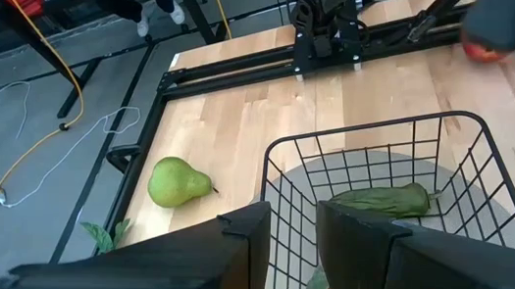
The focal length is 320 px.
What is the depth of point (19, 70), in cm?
466.7
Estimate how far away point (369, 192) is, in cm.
41.3
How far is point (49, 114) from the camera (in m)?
3.443
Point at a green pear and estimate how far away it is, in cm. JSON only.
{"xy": [179, 183], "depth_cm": 51.4}
